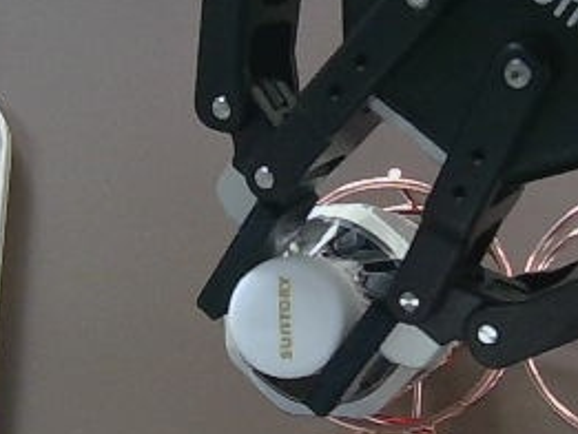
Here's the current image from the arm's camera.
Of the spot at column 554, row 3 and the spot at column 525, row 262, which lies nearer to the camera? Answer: Of the spot at column 554, row 3 and the spot at column 525, row 262, the shallower in depth is the spot at column 554, row 3.
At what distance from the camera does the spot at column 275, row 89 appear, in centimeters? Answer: From the lens, the spot at column 275, row 89 is about 25.8 cm away.
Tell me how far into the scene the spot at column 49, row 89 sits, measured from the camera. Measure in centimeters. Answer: The distance from the camera to the spot at column 49, row 89 comes out to 51.4 cm.
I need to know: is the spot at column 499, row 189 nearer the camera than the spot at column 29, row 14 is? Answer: yep
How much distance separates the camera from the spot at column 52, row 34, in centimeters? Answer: The camera sees the spot at column 52, row 34 at a depth of 52.0 cm.
